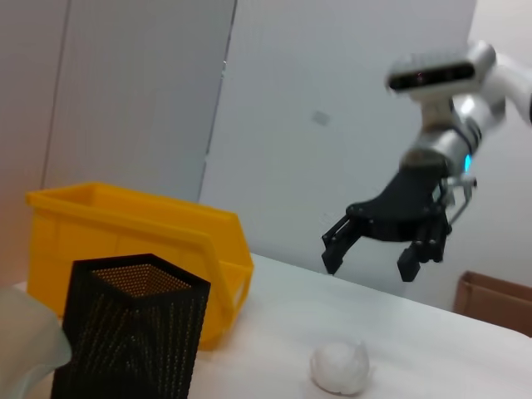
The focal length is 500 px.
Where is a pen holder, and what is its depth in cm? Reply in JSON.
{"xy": [135, 309], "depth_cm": 31.5}
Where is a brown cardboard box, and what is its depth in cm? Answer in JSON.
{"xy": [499, 302], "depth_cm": 228.3}
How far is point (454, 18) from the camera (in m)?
0.800
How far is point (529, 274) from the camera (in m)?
2.403
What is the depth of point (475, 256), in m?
2.434
